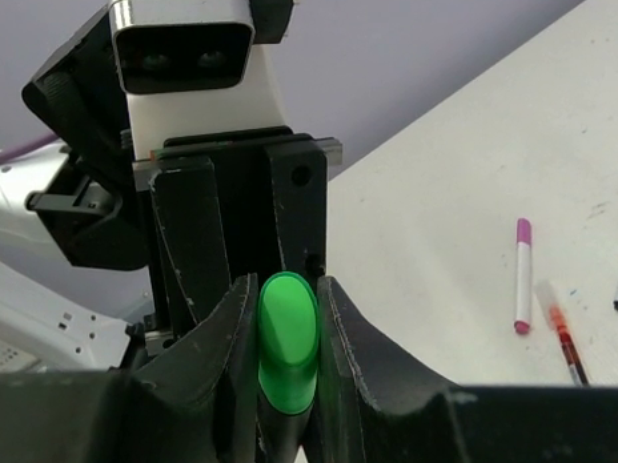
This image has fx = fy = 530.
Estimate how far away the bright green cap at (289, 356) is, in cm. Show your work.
Real size: about 3.4 cm
Opposite edges: (289, 273), (289, 414)
Apparent size = 414 - 273 = 141 px
Distance = focal length * real size / apparent size = 530 * 3.4 / 141 = 12.8 cm
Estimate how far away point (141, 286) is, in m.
0.862
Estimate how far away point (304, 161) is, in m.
0.182
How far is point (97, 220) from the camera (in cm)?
28.7
